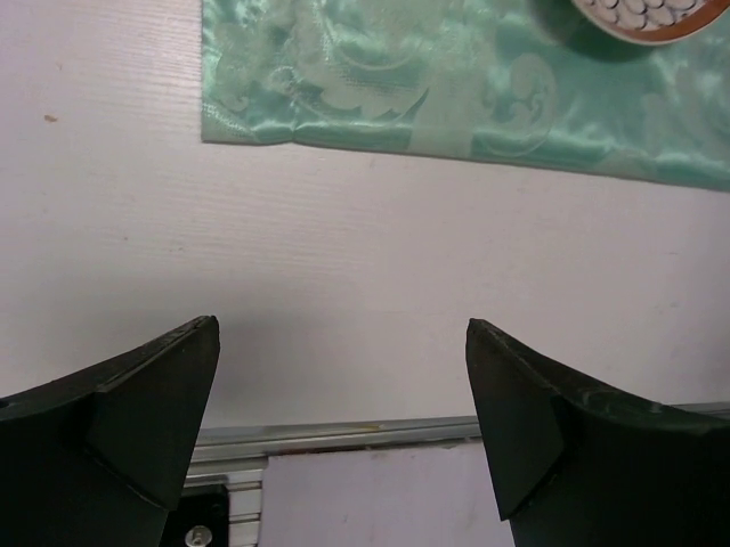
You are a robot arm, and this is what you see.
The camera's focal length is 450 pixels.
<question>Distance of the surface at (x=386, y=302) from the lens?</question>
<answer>34.4 cm</answer>
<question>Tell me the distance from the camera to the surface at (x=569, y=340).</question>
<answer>40.0 cm</answer>
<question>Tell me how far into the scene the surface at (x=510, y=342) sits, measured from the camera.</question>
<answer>11.6 cm</answer>
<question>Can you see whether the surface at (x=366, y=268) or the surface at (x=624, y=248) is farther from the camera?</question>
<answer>the surface at (x=624, y=248)</answer>
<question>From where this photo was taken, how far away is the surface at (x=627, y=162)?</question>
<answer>36.0 cm</answer>
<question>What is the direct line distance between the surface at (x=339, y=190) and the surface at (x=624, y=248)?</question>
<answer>26.3 cm</answer>
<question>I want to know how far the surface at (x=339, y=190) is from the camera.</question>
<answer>31.5 cm</answer>
